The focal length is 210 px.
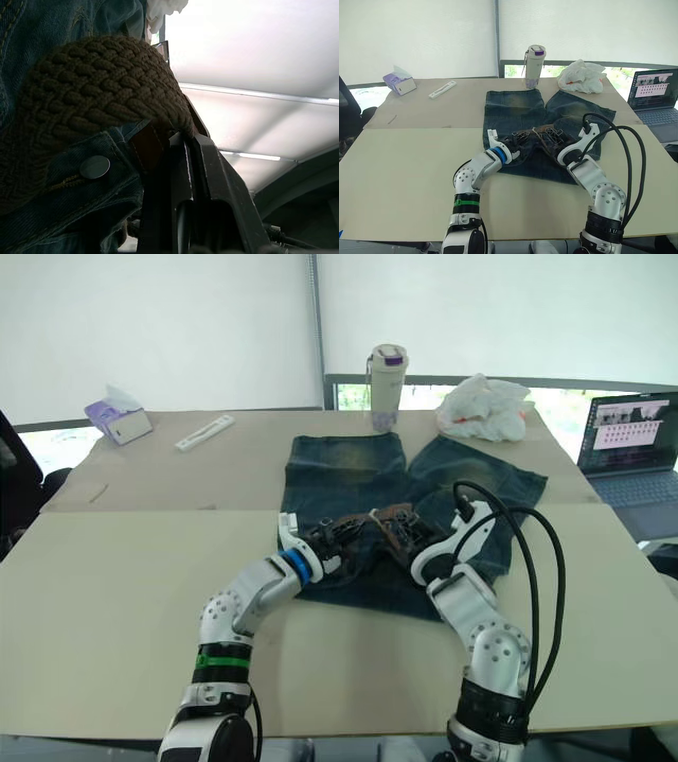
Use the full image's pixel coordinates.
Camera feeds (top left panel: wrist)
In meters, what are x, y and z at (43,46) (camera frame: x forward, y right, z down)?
(0.122, -0.074, -0.048)

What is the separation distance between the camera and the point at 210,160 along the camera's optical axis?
70 mm

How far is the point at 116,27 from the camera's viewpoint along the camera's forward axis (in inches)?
9.71

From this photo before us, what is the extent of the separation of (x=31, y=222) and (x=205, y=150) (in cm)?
8.7

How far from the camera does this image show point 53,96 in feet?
0.206

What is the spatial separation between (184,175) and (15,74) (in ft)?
0.340

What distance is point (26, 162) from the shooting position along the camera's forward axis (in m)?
0.069

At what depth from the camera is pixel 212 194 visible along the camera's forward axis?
0.060 meters

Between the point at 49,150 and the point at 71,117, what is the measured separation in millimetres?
14

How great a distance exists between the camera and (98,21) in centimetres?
20.0

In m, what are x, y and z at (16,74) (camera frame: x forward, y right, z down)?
(0.108, -0.080, -0.027)

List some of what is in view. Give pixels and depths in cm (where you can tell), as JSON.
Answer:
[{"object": "metal rivet", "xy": [94, 166]}, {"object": "braided belt", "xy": [96, 85], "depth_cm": 6.3}]

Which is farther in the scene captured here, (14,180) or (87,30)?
(87,30)

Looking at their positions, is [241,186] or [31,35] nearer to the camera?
[241,186]

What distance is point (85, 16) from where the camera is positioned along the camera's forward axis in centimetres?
16.5

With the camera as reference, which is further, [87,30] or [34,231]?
[87,30]

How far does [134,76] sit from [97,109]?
0.63 inches

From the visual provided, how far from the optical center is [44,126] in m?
0.062
